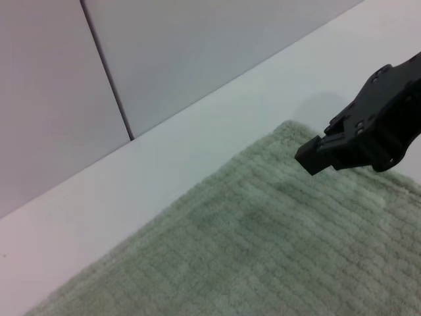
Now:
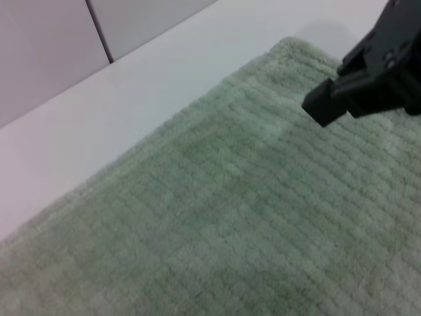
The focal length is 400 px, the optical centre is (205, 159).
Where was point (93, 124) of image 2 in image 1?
[115, 198]
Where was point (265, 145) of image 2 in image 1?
[271, 219]
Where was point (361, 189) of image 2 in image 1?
[358, 262]
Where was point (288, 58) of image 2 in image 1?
[289, 139]
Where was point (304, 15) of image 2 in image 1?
[303, 99]
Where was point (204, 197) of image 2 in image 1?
[216, 269]
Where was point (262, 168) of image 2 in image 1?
[269, 241]
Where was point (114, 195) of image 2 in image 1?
[135, 266]
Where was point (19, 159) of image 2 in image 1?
[49, 230]
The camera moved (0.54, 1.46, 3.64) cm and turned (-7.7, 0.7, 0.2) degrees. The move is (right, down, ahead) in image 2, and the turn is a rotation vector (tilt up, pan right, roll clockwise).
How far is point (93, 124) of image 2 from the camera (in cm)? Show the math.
Same point in image 1: (115, 198)
Lens distortion: small
Without the rotation = (115, 198) rotated by (7.7, -0.7, -0.2) degrees = (110, 144)
Disparity in y = 144 - 124 = 20 px
Pixels from centre = 144 - 159 = -15 px
Depth = (focal length * move down - pixels from centre * move ahead) / disparity = (400 * 1.46 - (-15) * 3.64) / 20 = (584 - (-54.6)) / 20 = 638.6 / 20 = 31.9 cm
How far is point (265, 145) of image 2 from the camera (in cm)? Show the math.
Same point in image 1: (271, 219)
Lens distortion: small
Without the rotation = (271, 219) rotated by (7.7, -0.7, -0.2) degrees = (265, 165)
Disparity in y = 165 - 145 = 20 px
Pixels from centre = 165 - 159 = 6 px
Depth = (focal length * move down - pixels from centre * move ahead) / disparity = (400 * 1.46 - 6 * 3.64) / 20 = (584 - 21.84) / 20 = 562.16 / 20 = 28.1 cm
